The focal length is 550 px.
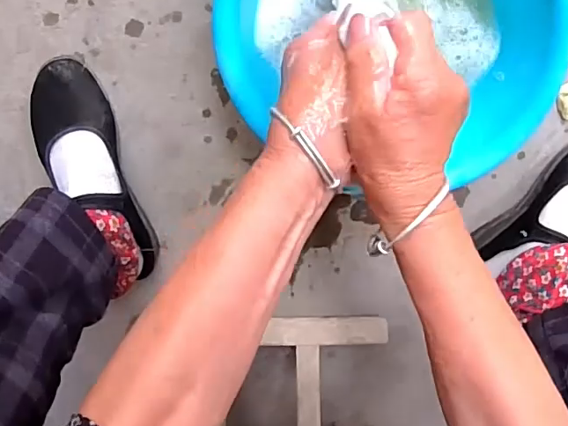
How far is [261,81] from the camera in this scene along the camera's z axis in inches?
15.20

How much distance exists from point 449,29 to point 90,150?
1.051 feet

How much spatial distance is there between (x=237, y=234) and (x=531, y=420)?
0.643 ft

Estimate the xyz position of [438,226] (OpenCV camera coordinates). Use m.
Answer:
(0.086, 0.007, 0.295)

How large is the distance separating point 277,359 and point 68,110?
1.205 feet

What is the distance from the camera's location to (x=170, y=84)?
1.550ft

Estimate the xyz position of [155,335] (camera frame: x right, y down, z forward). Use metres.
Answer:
(-0.066, 0.062, 0.268)

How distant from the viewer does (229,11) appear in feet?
1.139

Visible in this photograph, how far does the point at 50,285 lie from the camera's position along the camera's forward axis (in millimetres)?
362

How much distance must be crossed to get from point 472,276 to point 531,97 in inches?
6.72

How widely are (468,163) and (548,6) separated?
0.137 meters

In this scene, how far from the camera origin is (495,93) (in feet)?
1.332

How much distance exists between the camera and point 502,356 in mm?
285

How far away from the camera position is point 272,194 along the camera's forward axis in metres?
0.289

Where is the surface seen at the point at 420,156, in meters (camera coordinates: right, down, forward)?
(0.074, -0.031, 0.287)

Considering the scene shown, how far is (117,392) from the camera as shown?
0.257m

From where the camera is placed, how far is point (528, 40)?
14.79 inches
